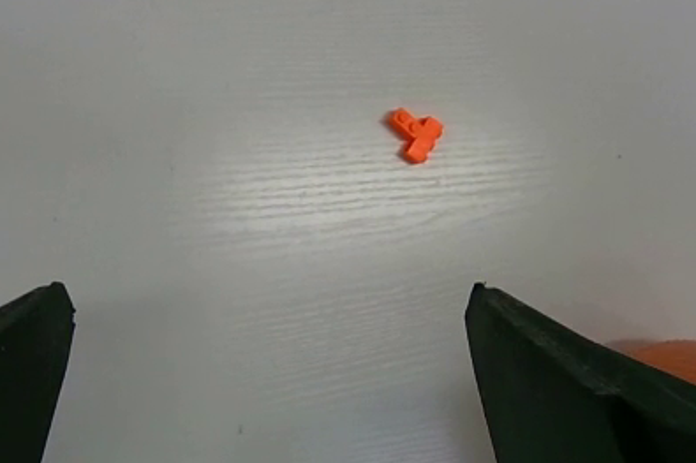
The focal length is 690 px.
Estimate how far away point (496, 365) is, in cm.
12.9
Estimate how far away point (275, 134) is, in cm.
34.2
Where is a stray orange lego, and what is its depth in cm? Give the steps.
Pixel: (422, 132)
Edges: (390, 124), (434, 146)
Size in the image = sqrt((434 - 390)^2 + (146 - 124)^2) = 49 px
Actual size: about 2.6 cm
Distance from the camera = focal length * actual size / size in the image = 690 * 2.6 / 49 = 36.6 cm
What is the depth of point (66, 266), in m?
0.315
